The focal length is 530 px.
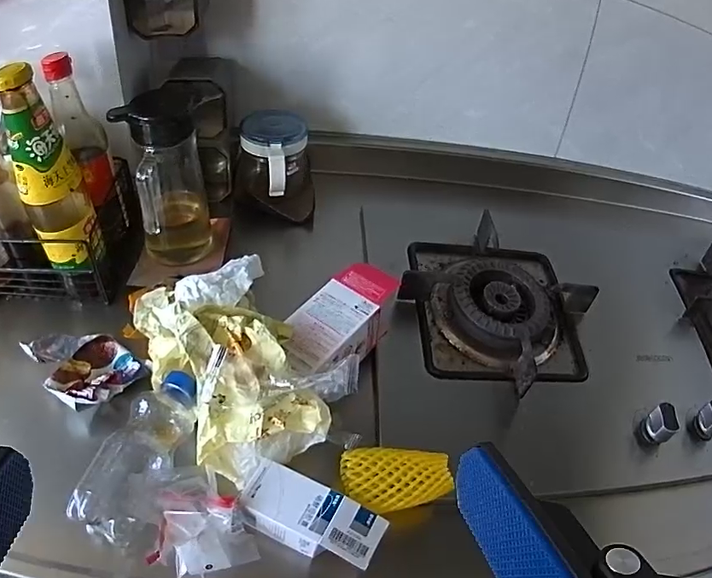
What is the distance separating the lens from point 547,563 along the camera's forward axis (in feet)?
0.255

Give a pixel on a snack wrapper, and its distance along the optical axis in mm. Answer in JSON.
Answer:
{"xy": [84, 373], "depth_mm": 434}

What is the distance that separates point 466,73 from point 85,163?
1.646 feet

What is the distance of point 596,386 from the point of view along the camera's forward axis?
20.99 inches

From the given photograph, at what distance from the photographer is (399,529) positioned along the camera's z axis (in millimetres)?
410

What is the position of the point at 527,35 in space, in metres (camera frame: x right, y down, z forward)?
(0.247, -0.336, 0.627)

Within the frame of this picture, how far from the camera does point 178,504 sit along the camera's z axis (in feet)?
1.159

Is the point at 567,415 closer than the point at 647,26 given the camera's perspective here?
Yes

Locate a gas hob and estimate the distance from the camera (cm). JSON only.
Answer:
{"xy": [494, 318], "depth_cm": 56.0}

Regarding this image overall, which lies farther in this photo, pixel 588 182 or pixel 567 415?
pixel 588 182

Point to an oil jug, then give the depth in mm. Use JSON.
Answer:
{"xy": [174, 198], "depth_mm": 515}

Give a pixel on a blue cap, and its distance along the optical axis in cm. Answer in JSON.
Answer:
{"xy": [179, 387], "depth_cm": 42.9}

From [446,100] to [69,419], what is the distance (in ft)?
2.022

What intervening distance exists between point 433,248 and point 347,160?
7.65 inches

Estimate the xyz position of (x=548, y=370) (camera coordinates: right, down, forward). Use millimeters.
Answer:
(212, 84, 540)

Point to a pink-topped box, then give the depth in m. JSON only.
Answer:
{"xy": [341, 313], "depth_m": 0.478}

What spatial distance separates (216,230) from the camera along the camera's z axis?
62.1cm

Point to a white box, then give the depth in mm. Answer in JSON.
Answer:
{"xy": [315, 510], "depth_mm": 368}

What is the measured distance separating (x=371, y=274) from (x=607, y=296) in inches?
13.42

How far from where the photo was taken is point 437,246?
2.113ft

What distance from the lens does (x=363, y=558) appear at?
35.6 cm

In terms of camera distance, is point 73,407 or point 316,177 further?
point 316,177

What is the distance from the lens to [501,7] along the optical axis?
0.599 metres
